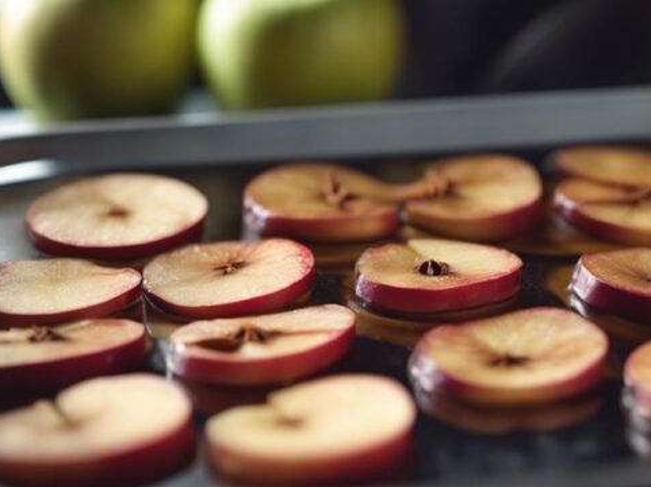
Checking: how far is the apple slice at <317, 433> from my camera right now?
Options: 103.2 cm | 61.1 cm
61.1 cm
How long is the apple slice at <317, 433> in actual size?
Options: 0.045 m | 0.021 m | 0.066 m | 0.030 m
0.066 m
